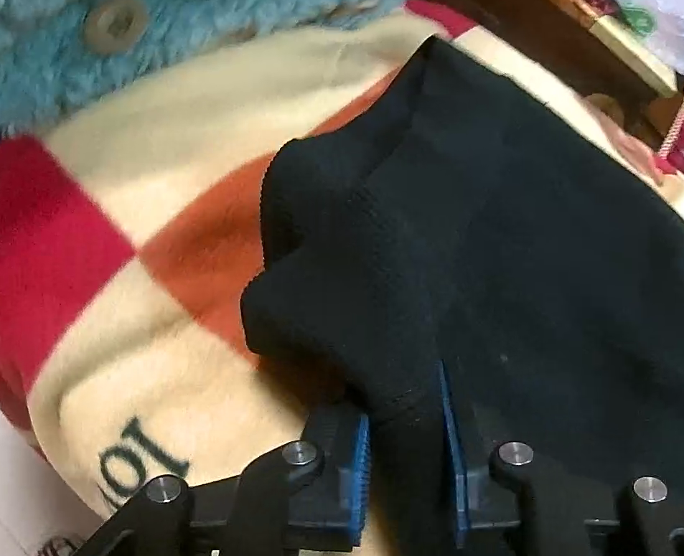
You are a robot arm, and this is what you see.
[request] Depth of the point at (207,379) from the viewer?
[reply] 13.2 cm
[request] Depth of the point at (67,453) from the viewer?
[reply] 11.0 cm
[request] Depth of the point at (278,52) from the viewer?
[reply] 19.9 cm
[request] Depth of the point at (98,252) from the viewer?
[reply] 13.0 cm
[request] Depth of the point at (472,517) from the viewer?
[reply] 6.7 cm
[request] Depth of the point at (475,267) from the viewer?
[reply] 16.8 cm
